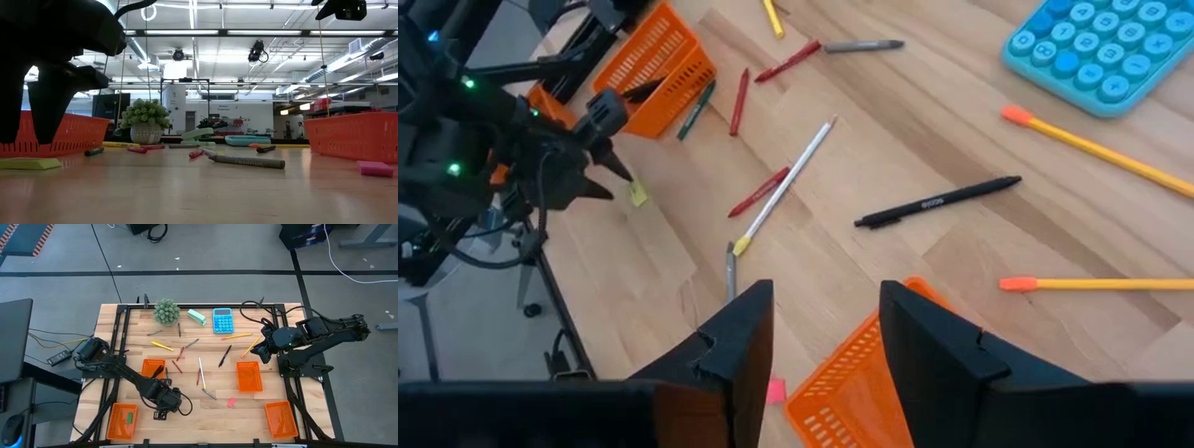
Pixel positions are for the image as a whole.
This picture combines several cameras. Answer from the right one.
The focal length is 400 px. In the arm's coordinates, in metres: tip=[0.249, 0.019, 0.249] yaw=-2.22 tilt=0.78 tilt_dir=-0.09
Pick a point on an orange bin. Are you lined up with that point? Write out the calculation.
Orange bin: pixel (852, 372)
Going straight down, the gripper lands at: (952, 327)
Error right in the picture ~ -0.086 m
Error up in the picture ~ -0.037 m
Picture right, in the arm's axes = (cos(yaw), sin(yaw)) = (cos(-2.22), sin(-2.22)) = (-0.605, -0.797)
Picture up, in the arm's axes = (-sin(yaw), cos(yaw)) = (0.797, -0.605)
Move = error right * picture right + error up * picture up = -0.086 * (-0.605, -0.797) + (-0.037) * (0.797, -0.605) = (0.023, 0.091) m
Target = tip + move = (0.249, 0.019) + (0.023, 0.091) = (0.272, 0.110) m
Length of the move = sqrt(0.023**2 + 0.091**2) = 0.094 m
Lined up (within 0.02 m)? 0.094 >= 0.02, so no
